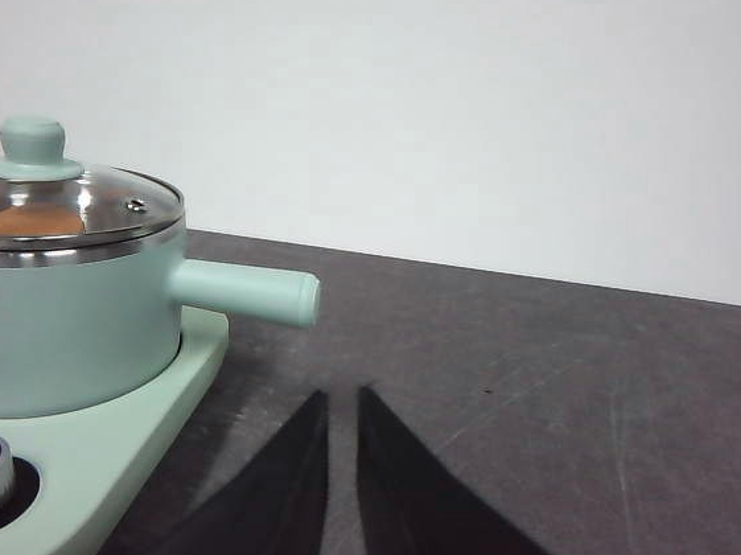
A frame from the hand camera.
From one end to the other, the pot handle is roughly eight centimetres.
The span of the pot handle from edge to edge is three centimetres.
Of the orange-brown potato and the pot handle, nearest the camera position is the orange-brown potato.
